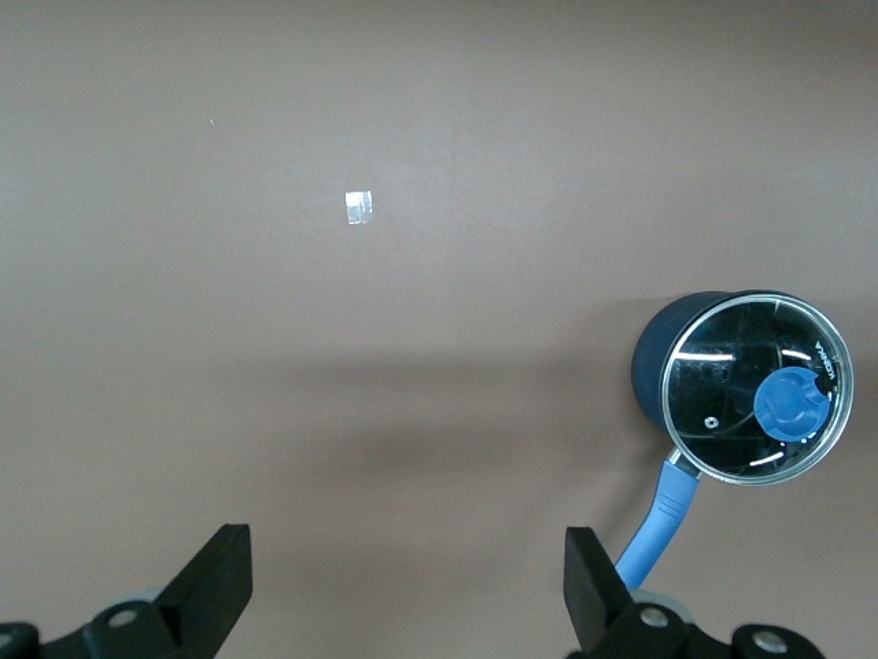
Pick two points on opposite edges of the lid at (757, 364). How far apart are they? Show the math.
Physical span ≈ 17.0 cm
Endpoints: (757, 293), (757, 483)
Span in the image = 483 − 293 = 190 px
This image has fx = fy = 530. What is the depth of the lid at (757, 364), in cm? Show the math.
Distance from the camera = focal length × physical span / span in the image = 530 × 17.0 / 190 = 47.4 cm
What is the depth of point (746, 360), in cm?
45.4
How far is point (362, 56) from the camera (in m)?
0.50
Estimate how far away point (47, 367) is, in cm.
53.0
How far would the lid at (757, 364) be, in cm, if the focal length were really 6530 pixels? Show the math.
Distance from the camera = focal length × physical span / span in the image = 6530 × 17.0 / 190 = 584.3 cm
